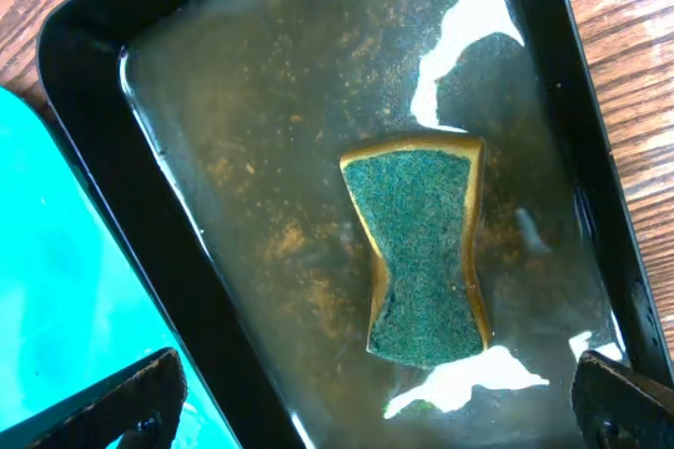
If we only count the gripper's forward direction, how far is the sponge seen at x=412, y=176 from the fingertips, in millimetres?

73

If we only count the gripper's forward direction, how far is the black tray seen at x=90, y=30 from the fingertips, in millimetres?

108

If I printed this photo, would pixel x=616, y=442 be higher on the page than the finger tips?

no

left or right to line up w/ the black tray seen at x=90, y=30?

left

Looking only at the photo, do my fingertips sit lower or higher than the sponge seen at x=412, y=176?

lower

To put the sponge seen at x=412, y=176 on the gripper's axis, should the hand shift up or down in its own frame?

up

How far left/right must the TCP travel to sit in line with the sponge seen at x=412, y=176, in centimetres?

1.3 to the right

